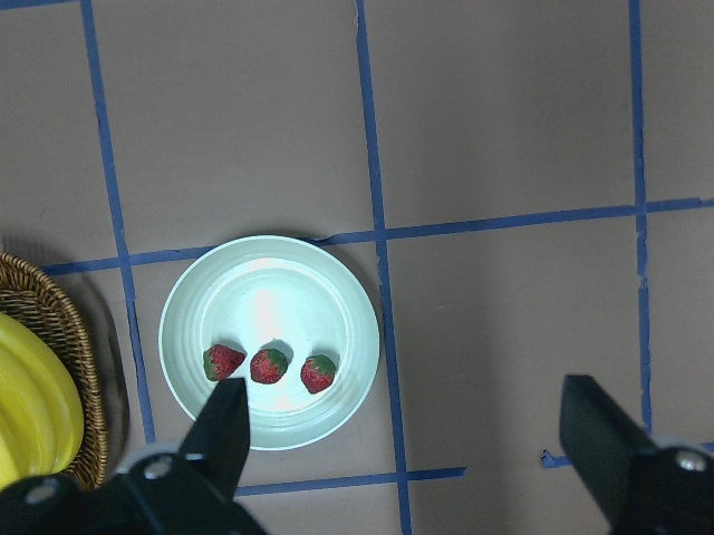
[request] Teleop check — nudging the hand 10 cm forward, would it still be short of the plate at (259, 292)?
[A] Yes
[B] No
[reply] A
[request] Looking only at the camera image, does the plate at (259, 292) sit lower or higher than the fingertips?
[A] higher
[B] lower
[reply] A
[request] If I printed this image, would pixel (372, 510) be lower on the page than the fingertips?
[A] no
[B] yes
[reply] B
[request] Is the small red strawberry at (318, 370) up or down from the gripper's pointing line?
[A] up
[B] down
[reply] B
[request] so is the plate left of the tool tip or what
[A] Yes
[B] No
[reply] A
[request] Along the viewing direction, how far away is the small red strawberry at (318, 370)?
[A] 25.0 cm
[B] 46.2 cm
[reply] B
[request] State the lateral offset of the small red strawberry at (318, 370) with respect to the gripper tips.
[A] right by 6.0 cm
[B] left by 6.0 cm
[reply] B
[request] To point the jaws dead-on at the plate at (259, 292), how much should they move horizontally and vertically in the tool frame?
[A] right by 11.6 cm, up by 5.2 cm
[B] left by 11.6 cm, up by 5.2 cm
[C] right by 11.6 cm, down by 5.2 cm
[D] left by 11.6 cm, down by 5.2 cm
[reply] D
